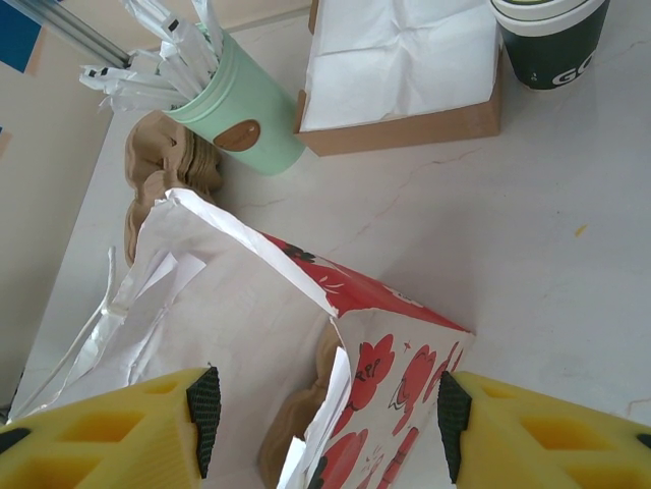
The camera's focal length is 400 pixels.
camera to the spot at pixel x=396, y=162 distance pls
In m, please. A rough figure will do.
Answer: roughly 0.43 m
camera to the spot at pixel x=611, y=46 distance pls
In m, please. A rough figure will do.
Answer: roughly 0.35 m
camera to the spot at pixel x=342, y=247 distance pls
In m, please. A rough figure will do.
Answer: roughly 0.44 m
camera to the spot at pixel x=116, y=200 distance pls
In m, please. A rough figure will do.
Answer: roughly 0.69 m
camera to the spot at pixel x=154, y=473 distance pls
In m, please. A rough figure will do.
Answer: roughly 0.06 m
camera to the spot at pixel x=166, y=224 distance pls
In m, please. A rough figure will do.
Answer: roughly 0.20 m
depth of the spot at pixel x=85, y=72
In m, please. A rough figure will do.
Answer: roughly 0.36 m
